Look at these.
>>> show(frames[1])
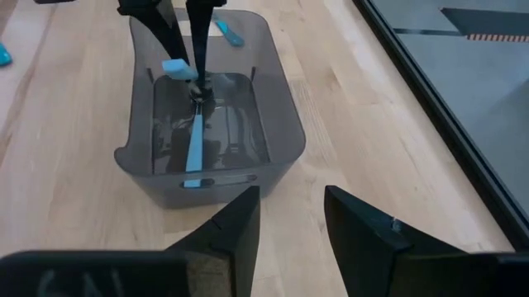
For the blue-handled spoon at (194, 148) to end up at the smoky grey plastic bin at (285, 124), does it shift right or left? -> right
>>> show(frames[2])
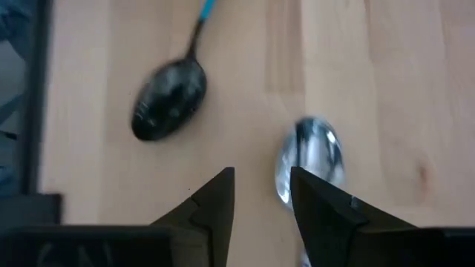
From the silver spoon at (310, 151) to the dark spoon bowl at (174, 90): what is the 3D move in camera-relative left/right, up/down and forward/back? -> left 7.9 cm, then up 3.6 cm, then forward 0.6 cm
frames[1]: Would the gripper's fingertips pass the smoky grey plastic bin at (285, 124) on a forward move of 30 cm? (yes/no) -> yes
